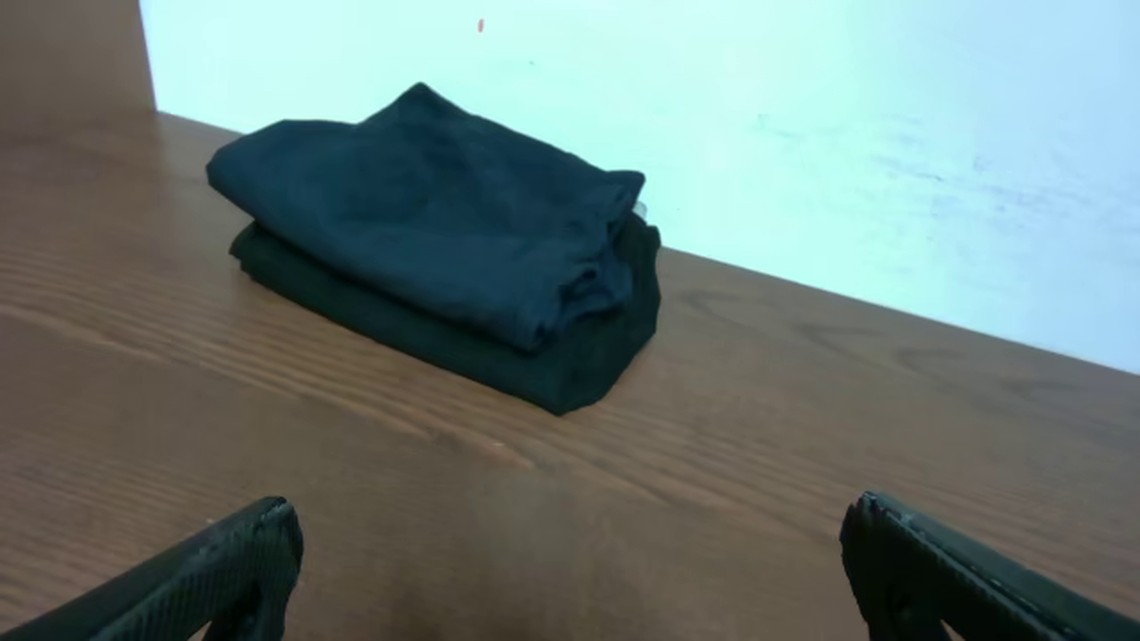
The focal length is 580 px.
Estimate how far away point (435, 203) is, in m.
0.432
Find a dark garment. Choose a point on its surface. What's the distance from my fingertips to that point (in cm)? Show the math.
Where the fingertips would meet: pixel (568, 526), depth ≈ 9.5 cm
Dark garment: pixel (449, 207), depth ≈ 44.1 cm
Forward = object depth - fingertip depth = 44.1 - 9.5 = 34.6 cm
Right of the fingertips ≈ -9.4 cm
Down from the fingertips ≈ -12.0 cm
Distance = √(forward² + right² + down²) = √(34.6² + (-9.4)² + (-12.0)²) = 37.8 cm
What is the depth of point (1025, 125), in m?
0.511
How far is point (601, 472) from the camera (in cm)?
33.2
